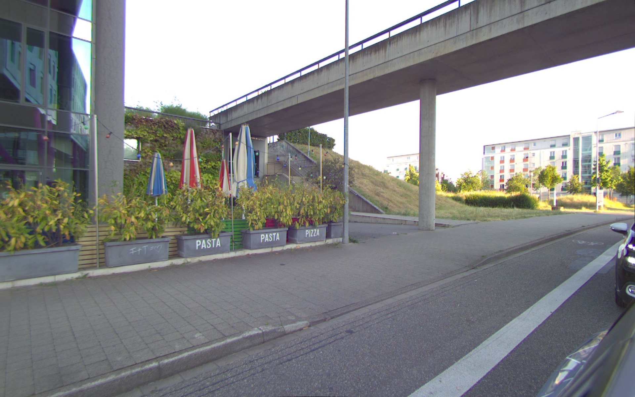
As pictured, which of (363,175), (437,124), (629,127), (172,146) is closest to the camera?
(437,124)

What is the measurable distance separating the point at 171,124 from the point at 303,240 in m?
14.5

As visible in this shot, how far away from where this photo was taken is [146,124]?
18.5 m

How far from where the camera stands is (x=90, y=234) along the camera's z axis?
227 inches

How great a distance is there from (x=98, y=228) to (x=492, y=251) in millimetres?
8147

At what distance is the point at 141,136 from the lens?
18.3 metres

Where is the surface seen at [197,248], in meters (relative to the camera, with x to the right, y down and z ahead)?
(-2.29, 1.02, 6.48)

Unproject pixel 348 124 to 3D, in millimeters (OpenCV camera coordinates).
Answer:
(955, -1852, 8958)

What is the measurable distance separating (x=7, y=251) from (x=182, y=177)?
7753mm

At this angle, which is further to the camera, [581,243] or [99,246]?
[581,243]

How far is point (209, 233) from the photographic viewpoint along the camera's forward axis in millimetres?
6751

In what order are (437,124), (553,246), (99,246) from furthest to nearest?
(437,124)
(553,246)
(99,246)

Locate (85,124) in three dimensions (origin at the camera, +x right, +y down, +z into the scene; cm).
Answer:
(-376, -112, 543)

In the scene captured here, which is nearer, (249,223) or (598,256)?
(249,223)

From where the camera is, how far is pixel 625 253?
4214mm

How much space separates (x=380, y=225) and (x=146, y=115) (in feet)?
56.6

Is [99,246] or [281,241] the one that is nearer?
[99,246]

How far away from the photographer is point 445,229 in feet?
39.9

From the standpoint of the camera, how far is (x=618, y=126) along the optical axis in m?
79.5

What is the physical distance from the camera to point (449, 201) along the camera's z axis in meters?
31.5

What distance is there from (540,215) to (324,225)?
17439 millimetres

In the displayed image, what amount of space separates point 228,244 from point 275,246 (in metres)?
1.26

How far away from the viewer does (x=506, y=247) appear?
8.32 m
